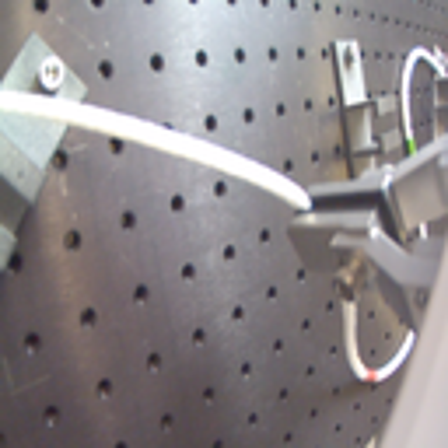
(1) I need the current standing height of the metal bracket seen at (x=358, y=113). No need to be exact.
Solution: 3 cm
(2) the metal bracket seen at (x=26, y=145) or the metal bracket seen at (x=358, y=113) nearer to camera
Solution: The metal bracket seen at (x=26, y=145)
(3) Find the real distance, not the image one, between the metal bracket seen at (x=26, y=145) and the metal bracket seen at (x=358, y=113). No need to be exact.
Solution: 22 cm
